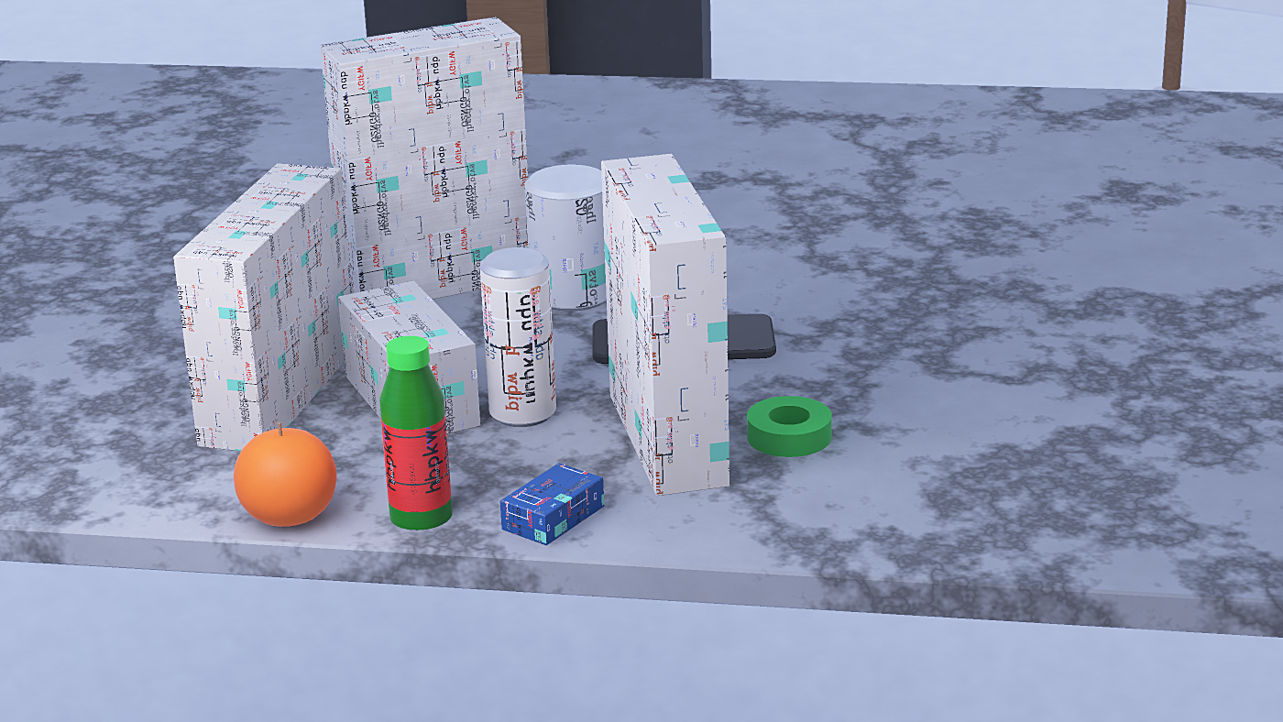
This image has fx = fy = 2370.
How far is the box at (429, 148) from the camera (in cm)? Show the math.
Real span ≈ 23.5 cm
Opposite edges: (419, 29), (443, 296)
Apparent span = √((443 - 419)² + (296 - 29)²) = 268 px
Depth = focal length × real span / apparent span = 2370 × 23.5 / 268 = 207.8 cm
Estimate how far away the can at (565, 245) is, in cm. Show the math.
Real span ≈ 12.6 cm
Opposite edges: (562, 165), (568, 310)
Apparent span = √((568 - 562)² + (310 - 165)²) = 145 px
Depth = focal length × real span / apparent span = 2370 × 12.6 / 145 = 205.9 cm
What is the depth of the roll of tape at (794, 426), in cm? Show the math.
Real span ≈ 6.4 cm
Opposite edges: (747, 426), (831, 426)
Apparent span = 831 - 747 = 84 px
Depth = focal length × real span / apparent span = 2370 × 6.4 / 84 = 180.6 cm
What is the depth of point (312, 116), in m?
2.513
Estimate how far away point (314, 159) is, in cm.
239.9
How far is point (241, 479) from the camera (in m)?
1.702
